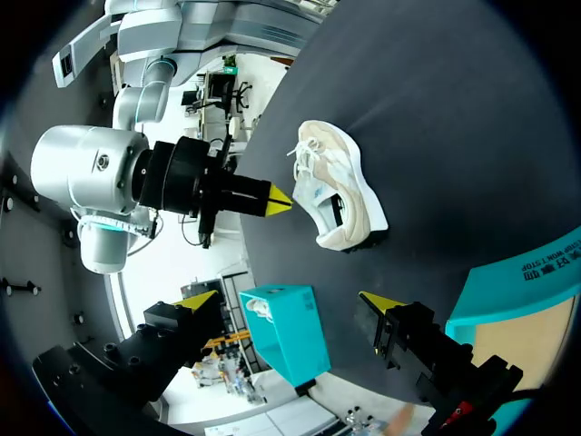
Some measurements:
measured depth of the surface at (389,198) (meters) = 0.292
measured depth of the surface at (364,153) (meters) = 0.323
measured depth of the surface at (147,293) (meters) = 2.367
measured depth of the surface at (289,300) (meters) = 0.487
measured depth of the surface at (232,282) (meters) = 3.106
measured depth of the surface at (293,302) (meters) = 0.492
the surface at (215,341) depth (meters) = 2.054
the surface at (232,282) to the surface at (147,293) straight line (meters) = 1.552
